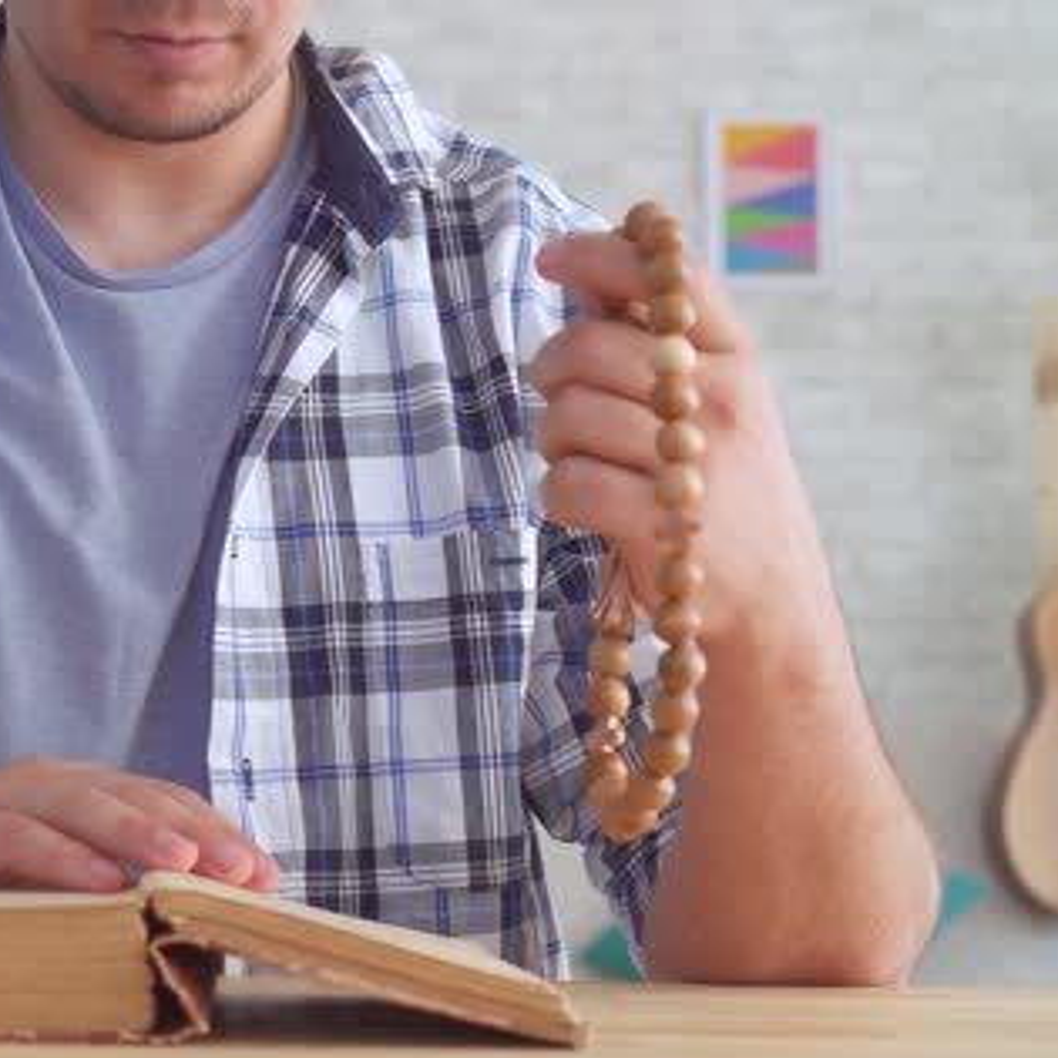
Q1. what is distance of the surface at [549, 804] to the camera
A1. 1.87 meters

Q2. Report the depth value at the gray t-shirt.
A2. 1.89 meters

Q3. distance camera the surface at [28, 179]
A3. 1.98 meters

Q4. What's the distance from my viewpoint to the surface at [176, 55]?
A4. 1.87 meters

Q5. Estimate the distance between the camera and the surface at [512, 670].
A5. 1.86 meters

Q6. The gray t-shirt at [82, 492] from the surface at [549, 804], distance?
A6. 0.27 meters

